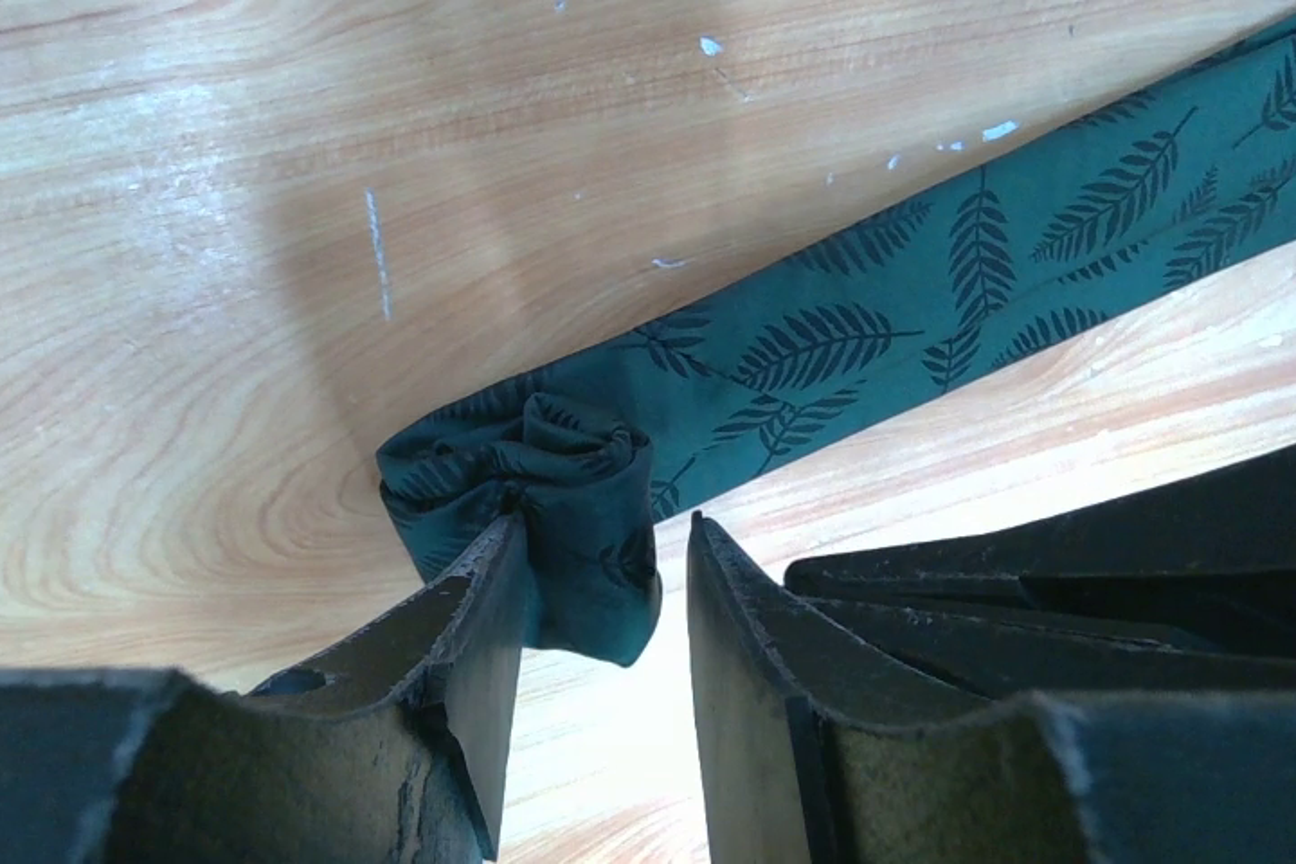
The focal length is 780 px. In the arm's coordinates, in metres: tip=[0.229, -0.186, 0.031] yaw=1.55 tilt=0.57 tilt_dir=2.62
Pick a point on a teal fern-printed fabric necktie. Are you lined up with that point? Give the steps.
Teal fern-printed fabric necktie: at (1208, 170)
Spot straight below the gripper: (607, 530)
Offset right in the image ≈ 0.149 m
Offset up in the image ≈ 0.064 m
Image right, in the arm's axes = (cos(yaw), sin(yaw)) = (cos(1.55), sin(1.55)) = (0.021, 1.000)
Image up, in the arm's axes = (-sin(yaw), cos(yaw)) = (-1.000, 0.021)
Move = offset right × image right + offset up × image up = 0.149 × (0.021, 1.000) + 0.064 × (-1.000, 0.021) = (-0.061, 0.150) m
Target = tip + move = (0.229, -0.186) + (-0.061, 0.150) = (0.168, -0.036) m
Distance to move = √((-0.061)² + 0.150²) = 0.162 m
Lined up (within 0.02 m)? 0.162 ≥ 0.02, so no
